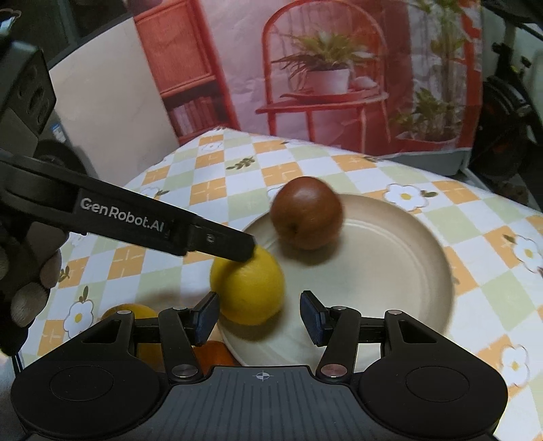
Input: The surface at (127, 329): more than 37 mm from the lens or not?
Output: yep
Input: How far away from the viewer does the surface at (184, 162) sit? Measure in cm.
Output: Estimated at 45.6 cm.
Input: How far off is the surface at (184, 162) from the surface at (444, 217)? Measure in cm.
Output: Straight line: 43.6 cm.
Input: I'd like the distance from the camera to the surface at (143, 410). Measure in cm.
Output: That's 3.9 cm.
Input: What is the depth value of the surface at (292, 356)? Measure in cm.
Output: Estimated at 16.8 cm.
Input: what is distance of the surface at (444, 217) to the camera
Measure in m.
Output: Close to 0.231 m.
